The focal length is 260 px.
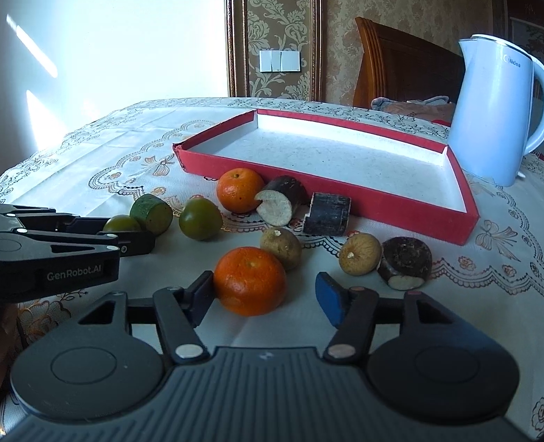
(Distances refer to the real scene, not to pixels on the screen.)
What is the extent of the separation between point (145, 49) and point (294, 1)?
614 millimetres

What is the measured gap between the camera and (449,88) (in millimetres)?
1268

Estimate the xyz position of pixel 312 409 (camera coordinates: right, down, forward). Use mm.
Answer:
(8, 36, 39)

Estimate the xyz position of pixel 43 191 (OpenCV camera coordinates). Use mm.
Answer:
(-346, -41, 279)

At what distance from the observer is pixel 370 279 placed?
0.560 ft

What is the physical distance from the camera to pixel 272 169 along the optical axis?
0.763 feet

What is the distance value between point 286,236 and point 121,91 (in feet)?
3.242

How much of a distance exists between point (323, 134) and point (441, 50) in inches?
63.32

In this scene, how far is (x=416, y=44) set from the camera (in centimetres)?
105.4

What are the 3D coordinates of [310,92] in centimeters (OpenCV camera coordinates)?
(17.1, -55.5, 102.8)

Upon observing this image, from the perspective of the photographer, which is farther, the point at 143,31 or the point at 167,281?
the point at 143,31

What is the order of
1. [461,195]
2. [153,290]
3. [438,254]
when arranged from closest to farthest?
[153,290] < [438,254] < [461,195]

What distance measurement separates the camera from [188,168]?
0.288 meters

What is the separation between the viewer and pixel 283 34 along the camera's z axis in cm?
83.7

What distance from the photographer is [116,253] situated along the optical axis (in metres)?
0.124

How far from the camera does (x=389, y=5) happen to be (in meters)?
0.926

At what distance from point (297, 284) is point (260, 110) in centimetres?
32.6

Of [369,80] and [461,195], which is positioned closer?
[461,195]

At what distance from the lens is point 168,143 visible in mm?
389

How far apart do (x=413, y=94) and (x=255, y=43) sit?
2.961ft

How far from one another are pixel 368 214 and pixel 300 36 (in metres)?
0.984

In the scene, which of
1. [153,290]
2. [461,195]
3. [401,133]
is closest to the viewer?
[153,290]

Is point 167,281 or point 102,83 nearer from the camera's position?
point 167,281
